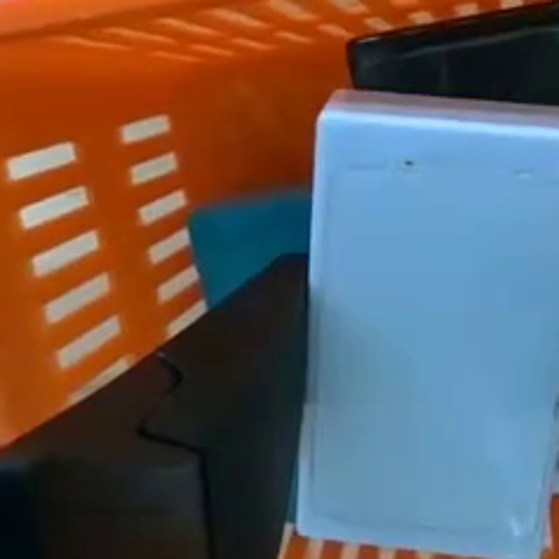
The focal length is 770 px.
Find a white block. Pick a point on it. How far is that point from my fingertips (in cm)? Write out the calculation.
Where the fingertips would meet: pixel (454, 299), depth ≈ 10.9 cm
White block: pixel (459, 182), depth ≈ 9.4 cm
Ahead = object depth - fingertip depth = 9.4 - 10.9 = -1.5 cm
Right of the fingertips ≈ -0.1 cm
Down from the fingertips ≈ -1.7 cm
Distance = √(ahead² + right² + down²) = √((-1.5)² + (-0.1)² + (-1.7)²) = 2.3 cm
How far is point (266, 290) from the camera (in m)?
0.091
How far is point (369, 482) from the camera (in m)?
0.104
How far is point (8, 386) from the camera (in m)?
0.102
